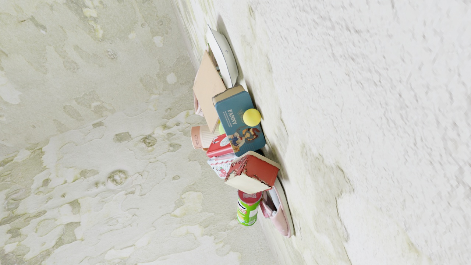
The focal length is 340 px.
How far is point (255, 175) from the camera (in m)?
0.781
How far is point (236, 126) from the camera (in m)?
0.785
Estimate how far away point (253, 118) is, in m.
0.742
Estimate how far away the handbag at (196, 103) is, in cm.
112.2
